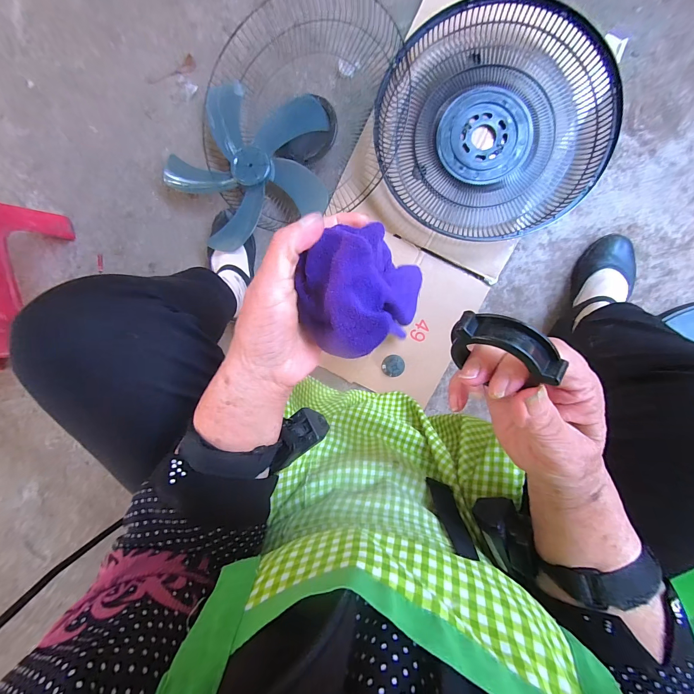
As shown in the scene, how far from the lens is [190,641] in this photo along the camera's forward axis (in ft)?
0.49

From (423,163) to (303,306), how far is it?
537mm

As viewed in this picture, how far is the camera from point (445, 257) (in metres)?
0.62

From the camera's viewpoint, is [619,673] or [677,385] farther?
[677,385]

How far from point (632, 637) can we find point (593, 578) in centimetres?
3.8

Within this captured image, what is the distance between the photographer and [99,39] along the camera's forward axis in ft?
2.11

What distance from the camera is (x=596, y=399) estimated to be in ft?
0.56

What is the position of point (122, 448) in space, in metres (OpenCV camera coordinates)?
(-0.177, 0.080, 0.245)

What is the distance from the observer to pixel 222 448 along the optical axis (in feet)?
0.73

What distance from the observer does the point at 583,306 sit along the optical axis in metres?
0.54

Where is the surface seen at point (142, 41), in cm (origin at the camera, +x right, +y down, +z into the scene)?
(-42.2, -63.0, 64.0)

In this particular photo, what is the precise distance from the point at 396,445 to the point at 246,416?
252 mm

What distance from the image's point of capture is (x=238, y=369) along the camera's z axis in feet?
0.67

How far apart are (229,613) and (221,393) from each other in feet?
0.40

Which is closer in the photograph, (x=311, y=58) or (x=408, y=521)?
(x=408, y=521)

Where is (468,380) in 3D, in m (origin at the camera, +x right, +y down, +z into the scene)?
(0.064, 0.017, 0.163)

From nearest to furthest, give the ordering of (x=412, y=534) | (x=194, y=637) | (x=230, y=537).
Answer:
(x=194, y=637) < (x=230, y=537) < (x=412, y=534)

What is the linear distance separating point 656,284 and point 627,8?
0.50 m

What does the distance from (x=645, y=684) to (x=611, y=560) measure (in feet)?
0.28

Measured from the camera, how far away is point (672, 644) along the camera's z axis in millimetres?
206

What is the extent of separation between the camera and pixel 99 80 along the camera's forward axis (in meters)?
0.65

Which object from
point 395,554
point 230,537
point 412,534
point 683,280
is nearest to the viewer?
point 395,554
